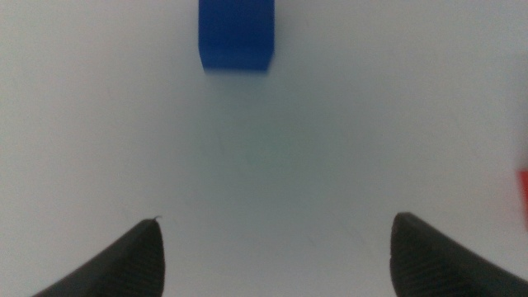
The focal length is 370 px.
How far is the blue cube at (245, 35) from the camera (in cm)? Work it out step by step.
Physical size ≈ 5.0 cm
Edge pixels: (199, 35), (273, 35)
Apparent size = 273 - 199 = 74 px
Distance from the camera = focal length * physical size / apparent size = 370 * 5.0 / 74 = 25.0 cm
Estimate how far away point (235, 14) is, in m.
0.254
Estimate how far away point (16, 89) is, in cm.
28.4
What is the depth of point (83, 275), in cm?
8.3
